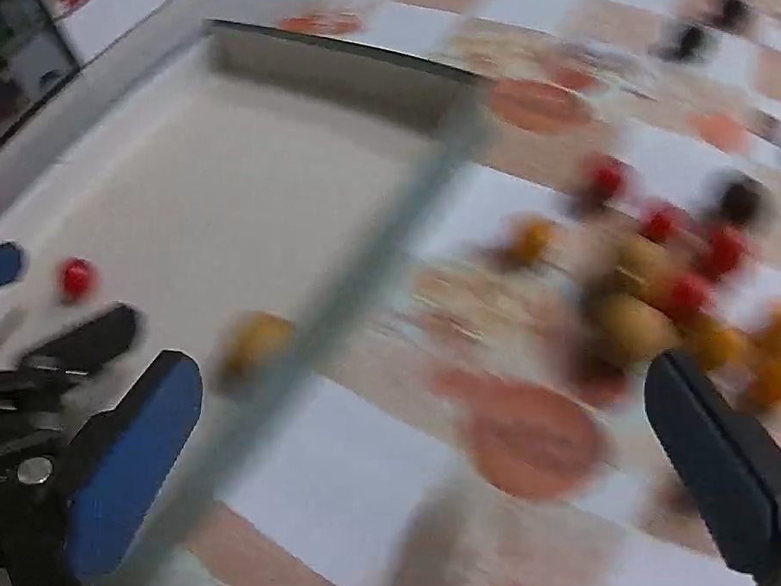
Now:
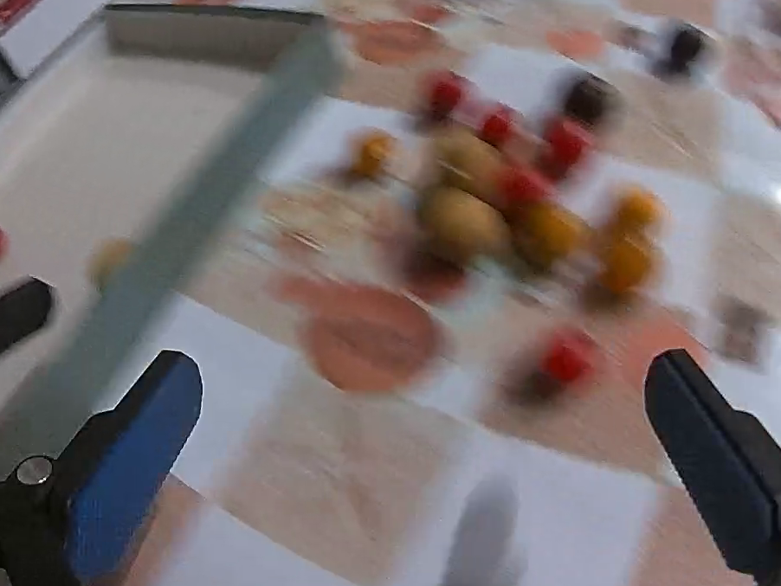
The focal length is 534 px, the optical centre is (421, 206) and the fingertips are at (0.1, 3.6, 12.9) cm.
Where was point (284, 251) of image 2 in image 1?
[436, 336]
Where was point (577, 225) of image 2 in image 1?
[738, 337]
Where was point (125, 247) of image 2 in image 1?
[273, 324]
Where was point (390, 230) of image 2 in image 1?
[553, 325]
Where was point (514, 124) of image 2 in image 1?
[678, 223]
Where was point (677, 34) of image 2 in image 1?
out of view
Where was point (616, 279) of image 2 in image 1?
[767, 391]
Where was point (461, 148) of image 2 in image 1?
[634, 249]
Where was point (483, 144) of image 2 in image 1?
[651, 244]
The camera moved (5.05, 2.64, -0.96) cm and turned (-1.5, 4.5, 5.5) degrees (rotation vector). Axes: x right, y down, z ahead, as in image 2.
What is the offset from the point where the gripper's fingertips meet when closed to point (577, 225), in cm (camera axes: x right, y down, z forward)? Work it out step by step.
Same point in image 1: (738, 337)
Lens distortion: too large to triangulate
Depth by eye ≈ 17.9 cm
Right of the camera ≈ 5.4 cm
Down from the camera ≈ 0.7 cm
Offset = (right, down, depth) - fingertips = (5.4, 0.7, 17.9) - (0.1, 3.6, 12.9) = (5.3, -2.9, 5.0) cm
Between the fingers? no
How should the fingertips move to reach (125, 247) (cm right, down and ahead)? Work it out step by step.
Same point in image 1: (273, 324)
Lens distortion: too large to triangulate
Depth by eye ≈ 18.4 cm
Right of the camera ≈ -11.5 cm
Down from the camera ≈ 1.6 cm
Offset = (right, down, depth) - fingertips = (-11.5, 1.6, 18.4) - (0.1, 3.6, 12.9) = (-11.6, -2.0, 5.5) cm
Between the fingers? no
